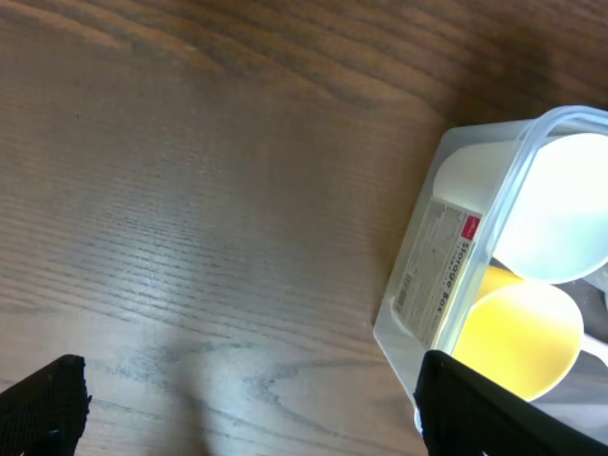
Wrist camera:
**Question:** Alignment to the container at 590,385, two components please: lateral and vertical. [meters] Tell me briefly.
**Answer:** 0.292 m right and 0.197 m down, roughly.

**Question:** How far must the end effector move forward until its tips are level with the container at 590,385? [meters] Tell me briefly.
**Answer:** Roughly 0.179 m ahead of the tips.

